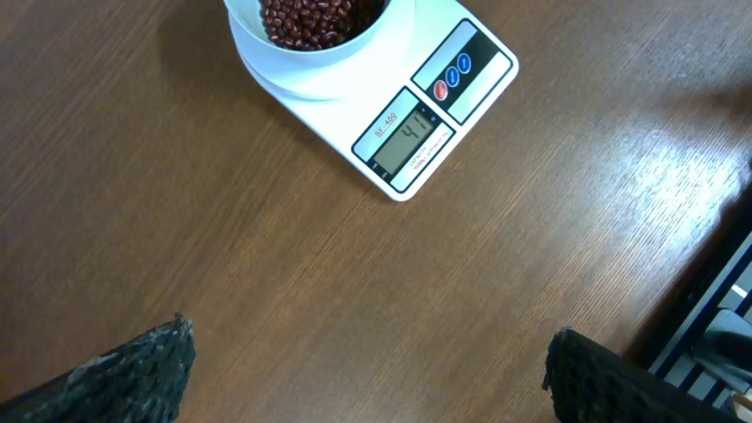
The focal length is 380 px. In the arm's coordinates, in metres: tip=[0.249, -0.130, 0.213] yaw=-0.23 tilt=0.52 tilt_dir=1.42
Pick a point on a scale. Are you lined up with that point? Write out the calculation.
Scale: pixel (393, 103)
Spot straight below the gripper: (387, 269)
Offset right in the image ≈ 0.003 m
Offset up in the image ≈ 0.131 m
Image right, in the arm's axes = (cos(yaw), sin(yaw)) = (cos(-0.23), sin(-0.23)) = (0.974, -0.228)
Image up, in the arm's axes = (-sin(yaw), cos(yaw)) = (0.228, 0.974)
Move = offset right × image right + offset up × image up = 0.003 × (0.974, -0.228) + 0.131 × (0.228, 0.974) = (0.033, 0.127) m
Goal = tip + move = (0.249, -0.130) + (0.033, 0.127) = (0.282, -0.003) m
Distance to move = √(0.033² + 0.127²) = 0.131 m
Lined up (within 0.02 m)? 0.131 ≥ 0.02, so no
